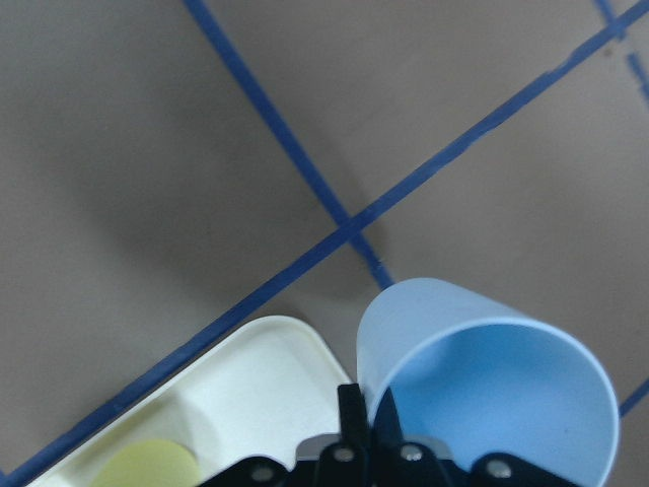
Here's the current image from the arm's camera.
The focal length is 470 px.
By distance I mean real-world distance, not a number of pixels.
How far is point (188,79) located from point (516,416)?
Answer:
240 millimetres
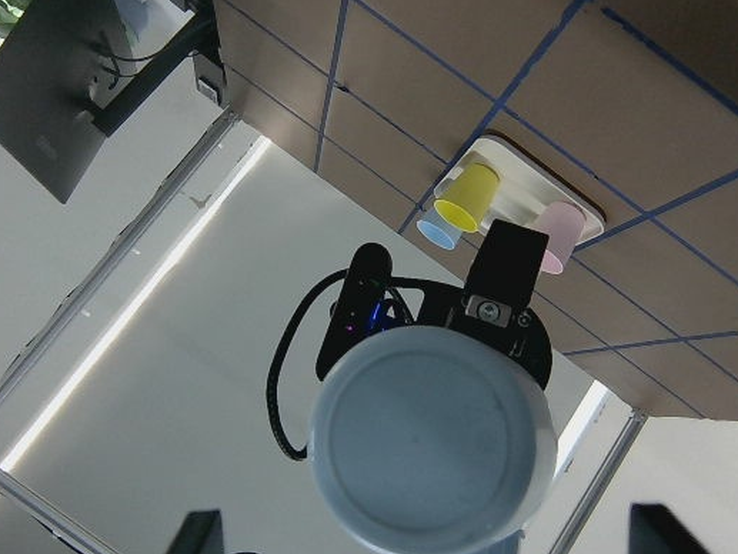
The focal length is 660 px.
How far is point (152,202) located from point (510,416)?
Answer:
1488 millimetres
